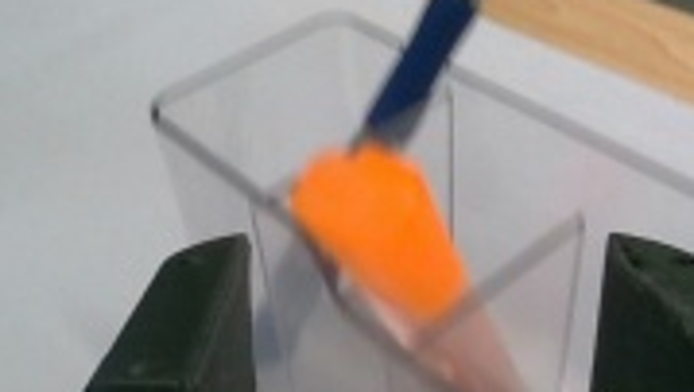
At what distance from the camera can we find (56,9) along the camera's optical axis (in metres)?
0.47

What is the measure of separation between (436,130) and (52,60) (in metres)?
0.28

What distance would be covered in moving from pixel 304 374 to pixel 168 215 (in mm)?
143

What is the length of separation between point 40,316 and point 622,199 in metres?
0.21

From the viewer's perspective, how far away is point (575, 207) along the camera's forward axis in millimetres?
186

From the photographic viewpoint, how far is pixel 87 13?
463 millimetres

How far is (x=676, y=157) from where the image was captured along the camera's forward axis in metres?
0.33

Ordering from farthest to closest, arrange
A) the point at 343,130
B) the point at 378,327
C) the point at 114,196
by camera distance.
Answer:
the point at 114,196 > the point at 343,130 > the point at 378,327

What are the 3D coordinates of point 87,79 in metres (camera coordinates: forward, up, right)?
(0.413, 0.056, -0.125)

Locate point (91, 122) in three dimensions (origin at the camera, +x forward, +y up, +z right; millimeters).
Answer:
(383, 33, -115)

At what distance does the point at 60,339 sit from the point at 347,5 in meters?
0.24

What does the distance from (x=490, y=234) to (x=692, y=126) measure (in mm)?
167

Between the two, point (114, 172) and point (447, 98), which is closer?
point (447, 98)

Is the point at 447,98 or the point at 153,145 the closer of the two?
the point at 447,98

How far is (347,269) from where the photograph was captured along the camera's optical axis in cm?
16.4

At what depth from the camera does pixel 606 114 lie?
351 millimetres

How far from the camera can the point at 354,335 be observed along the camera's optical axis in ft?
0.55

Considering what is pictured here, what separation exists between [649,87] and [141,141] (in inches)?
8.63

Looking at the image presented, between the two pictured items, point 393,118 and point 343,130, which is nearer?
point 393,118

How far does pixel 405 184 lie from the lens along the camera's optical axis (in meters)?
0.17

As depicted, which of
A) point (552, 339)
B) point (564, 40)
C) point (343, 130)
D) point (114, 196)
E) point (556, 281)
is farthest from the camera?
point (564, 40)

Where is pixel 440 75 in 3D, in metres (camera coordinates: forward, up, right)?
(0.200, 0.028, 0.022)

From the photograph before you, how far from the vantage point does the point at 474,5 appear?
0.635ft
